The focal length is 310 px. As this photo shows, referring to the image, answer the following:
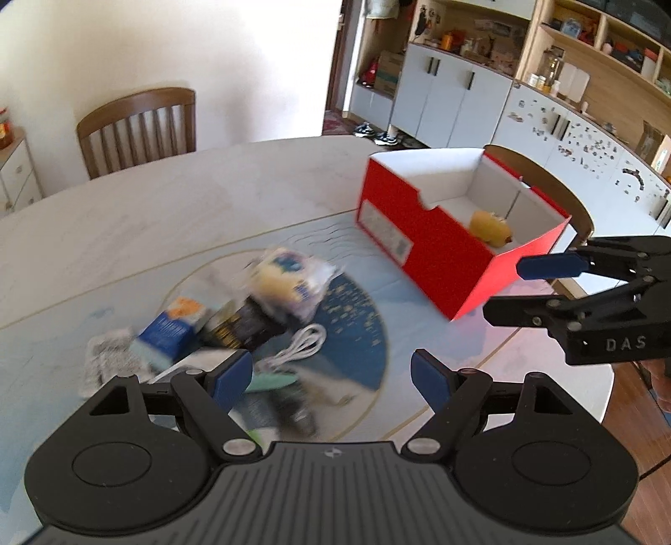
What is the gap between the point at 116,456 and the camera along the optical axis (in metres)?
0.046

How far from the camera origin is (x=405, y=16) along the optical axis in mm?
1995

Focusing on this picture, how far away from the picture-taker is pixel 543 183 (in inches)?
30.05

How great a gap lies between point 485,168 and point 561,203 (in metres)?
0.447

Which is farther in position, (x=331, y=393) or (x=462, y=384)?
(x=331, y=393)

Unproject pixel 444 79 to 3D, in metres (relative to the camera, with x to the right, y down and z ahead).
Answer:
(0.825, -1.466, 1.859)

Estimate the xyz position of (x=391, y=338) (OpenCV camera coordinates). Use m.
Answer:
(0.063, 0.063, 0.325)

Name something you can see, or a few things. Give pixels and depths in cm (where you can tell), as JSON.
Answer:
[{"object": "round blue mat", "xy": [361, 331], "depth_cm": 32.5}, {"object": "clear bag", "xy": [289, 281]}, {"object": "dark packet", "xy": [239, 327], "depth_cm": 27.1}, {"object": "white cable", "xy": [300, 346]}]

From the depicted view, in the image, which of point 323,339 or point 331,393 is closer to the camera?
point 331,393

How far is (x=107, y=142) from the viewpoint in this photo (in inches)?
31.48

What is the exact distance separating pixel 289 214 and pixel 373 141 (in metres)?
2.411

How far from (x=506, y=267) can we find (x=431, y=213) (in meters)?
0.111

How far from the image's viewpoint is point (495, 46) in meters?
1.609

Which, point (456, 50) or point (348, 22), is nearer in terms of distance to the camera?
point (456, 50)

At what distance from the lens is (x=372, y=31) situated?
89.51 inches

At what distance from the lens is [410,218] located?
1.165 ft

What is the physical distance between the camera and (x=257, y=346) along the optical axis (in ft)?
0.884

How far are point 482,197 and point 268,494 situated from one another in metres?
0.604
